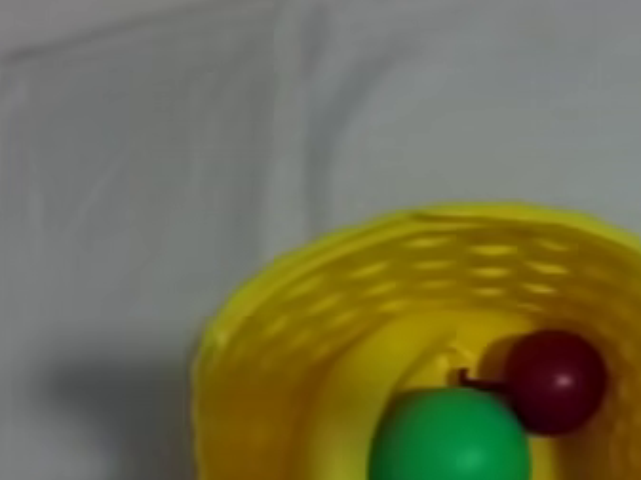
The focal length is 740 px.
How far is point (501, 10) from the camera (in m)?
0.424
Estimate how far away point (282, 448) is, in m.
0.325
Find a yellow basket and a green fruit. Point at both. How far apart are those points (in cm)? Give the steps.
Yellow basket: pixel (522, 265), depth ≈ 31.0 cm
Green fruit: pixel (449, 463), depth ≈ 30.6 cm
Difference in the image plane ≈ 8.9 cm
Depth difference = 31.0 - 30.6 = 0.4 cm
Distance = √(difference in the image plane² + depth difference²) = √(8.9² + 0.4²) = 8.9 cm
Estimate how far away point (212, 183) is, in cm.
41.9
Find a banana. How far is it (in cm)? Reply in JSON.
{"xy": [369, 372], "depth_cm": 33.5}
